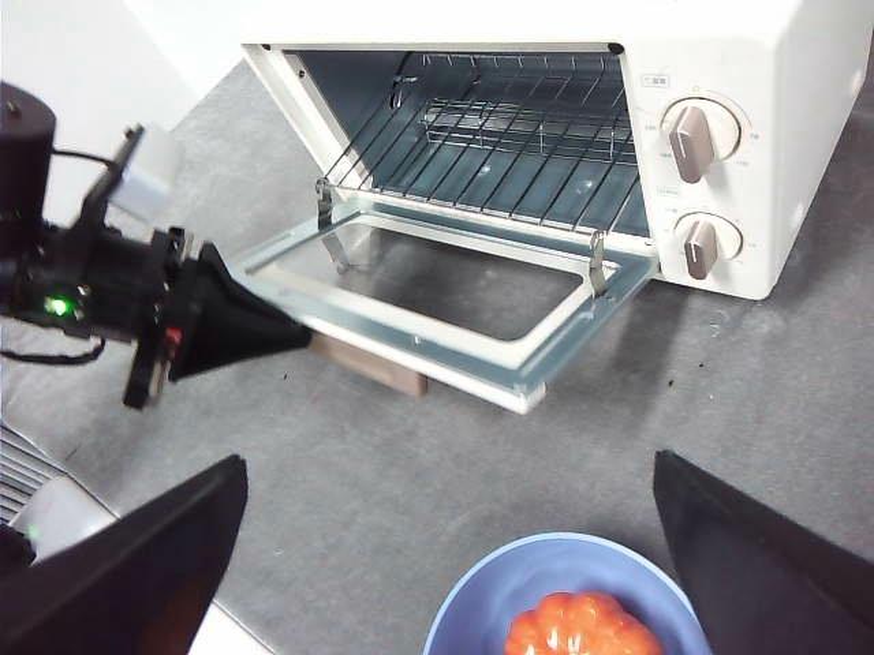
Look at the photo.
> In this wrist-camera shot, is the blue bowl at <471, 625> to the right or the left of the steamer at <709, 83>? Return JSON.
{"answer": "left"}
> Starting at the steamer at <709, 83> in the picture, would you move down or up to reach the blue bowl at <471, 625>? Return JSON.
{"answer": "down"}
